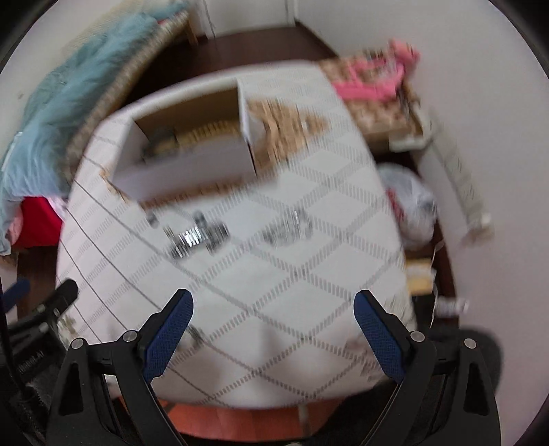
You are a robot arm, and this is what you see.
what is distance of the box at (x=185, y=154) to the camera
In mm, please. ~195 mm
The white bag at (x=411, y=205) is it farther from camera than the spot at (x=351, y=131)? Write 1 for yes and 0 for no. 1
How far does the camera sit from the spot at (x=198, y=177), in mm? ~238 mm
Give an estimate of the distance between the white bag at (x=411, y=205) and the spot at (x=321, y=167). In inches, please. ~16.6 in
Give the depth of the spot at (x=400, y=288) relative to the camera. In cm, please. ~20.1 cm
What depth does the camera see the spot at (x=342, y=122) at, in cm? ~28.2 cm
